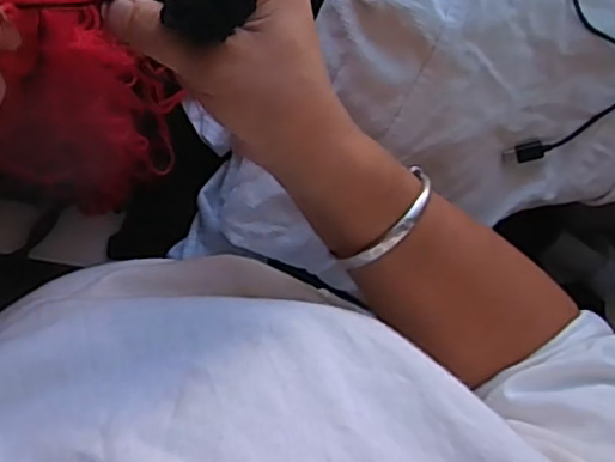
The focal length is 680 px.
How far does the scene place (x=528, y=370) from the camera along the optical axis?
1.113ft

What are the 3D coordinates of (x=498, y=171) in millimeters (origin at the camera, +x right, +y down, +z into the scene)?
(116, -38, 427)

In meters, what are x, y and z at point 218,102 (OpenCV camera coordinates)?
(-0.038, -0.055, 0.282)

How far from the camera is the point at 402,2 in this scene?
1.184ft

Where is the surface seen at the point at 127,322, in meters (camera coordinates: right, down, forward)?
(-0.081, 0.040, 0.300)

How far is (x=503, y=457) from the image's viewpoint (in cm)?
23.3

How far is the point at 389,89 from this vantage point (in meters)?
0.386

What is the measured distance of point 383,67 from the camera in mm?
382

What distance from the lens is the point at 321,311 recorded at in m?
0.295

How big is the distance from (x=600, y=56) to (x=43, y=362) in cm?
34.1

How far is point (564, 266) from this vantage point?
512 millimetres

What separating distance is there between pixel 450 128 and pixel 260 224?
131mm

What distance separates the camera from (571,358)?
13.10 inches

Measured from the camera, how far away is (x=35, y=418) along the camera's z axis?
28.1 centimetres
